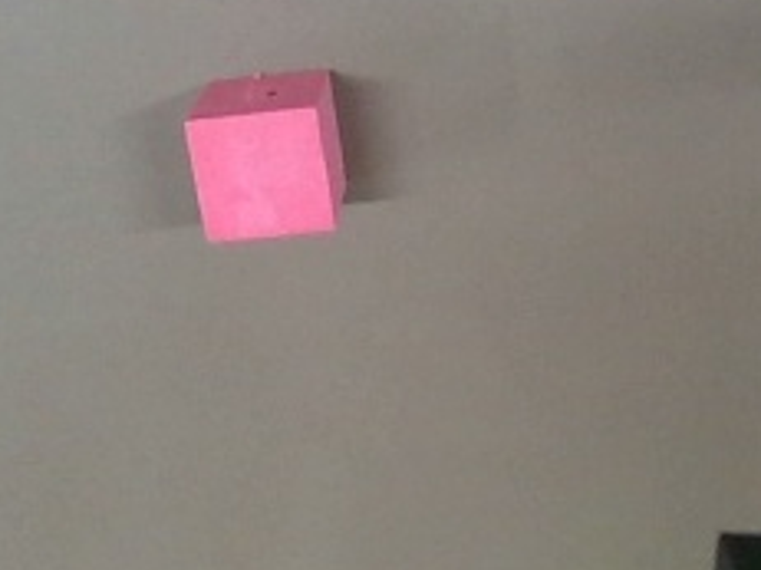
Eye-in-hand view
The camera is 59.2cm above the floor.
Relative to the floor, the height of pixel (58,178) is 0.0cm.
